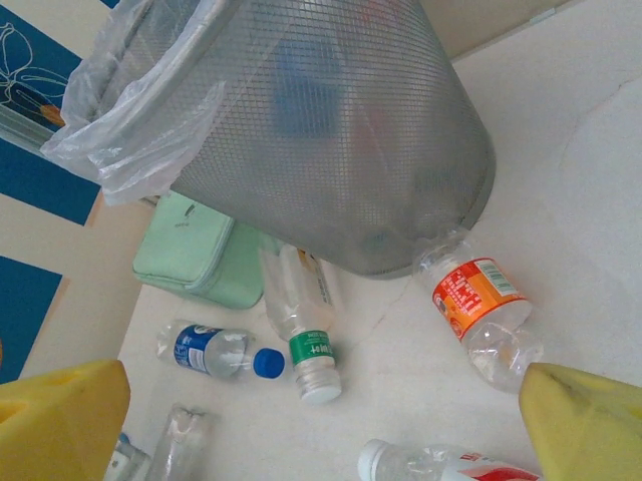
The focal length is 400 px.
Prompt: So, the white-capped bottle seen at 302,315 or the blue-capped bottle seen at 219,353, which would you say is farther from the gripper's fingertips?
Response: the blue-capped bottle

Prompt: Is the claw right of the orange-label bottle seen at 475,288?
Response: no

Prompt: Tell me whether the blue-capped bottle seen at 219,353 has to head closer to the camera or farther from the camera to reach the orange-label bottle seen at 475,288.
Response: closer

